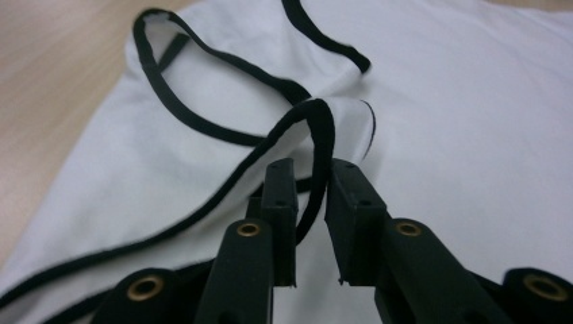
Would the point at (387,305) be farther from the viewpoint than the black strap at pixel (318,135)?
No.
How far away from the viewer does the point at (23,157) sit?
168 millimetres.
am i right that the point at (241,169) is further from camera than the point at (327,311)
Yes.
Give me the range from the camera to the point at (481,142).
155 millimetres.
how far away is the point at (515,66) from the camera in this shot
186 millimetres.
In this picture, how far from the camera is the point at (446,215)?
134 millimetres.
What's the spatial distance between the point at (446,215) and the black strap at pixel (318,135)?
73 millimetres.
